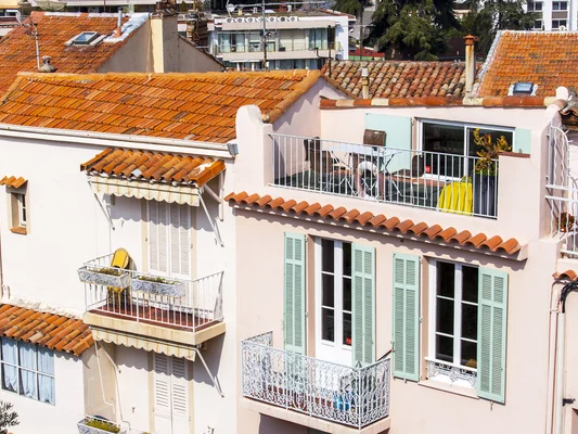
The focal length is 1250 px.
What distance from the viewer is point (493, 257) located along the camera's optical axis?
657 inches

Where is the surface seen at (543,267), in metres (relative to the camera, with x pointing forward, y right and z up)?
(16.27, 3.32, -0.66)

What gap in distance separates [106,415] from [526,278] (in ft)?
29.9

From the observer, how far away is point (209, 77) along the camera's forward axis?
22.6 metres

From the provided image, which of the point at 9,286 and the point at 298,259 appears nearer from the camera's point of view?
the point at 298,259

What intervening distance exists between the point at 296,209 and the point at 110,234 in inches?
181

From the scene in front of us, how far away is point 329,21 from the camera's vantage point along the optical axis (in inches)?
3089

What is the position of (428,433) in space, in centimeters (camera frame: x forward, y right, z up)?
(1775, 199, -307)

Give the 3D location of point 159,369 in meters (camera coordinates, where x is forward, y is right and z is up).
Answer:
(21.71, -2.25, -2.65)

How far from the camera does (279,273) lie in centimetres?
1942

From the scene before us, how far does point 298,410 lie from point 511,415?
3219mm

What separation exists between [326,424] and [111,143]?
21.3ft

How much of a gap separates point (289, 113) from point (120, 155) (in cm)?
296

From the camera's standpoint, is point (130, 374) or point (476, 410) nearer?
point (476, 410)

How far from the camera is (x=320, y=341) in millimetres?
19144

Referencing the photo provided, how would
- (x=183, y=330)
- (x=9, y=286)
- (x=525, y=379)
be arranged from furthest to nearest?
(x=9, y=286) > (x=183, y=330) > (x=525, y=379)

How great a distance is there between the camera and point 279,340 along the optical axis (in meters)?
19.6

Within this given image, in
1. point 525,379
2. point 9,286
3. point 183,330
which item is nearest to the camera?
point 525,379

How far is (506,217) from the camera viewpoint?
54.3ft

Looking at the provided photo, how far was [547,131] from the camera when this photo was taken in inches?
644

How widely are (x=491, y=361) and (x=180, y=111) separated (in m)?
7.67

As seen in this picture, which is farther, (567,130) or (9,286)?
(9,286)

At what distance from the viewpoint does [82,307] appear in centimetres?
2226
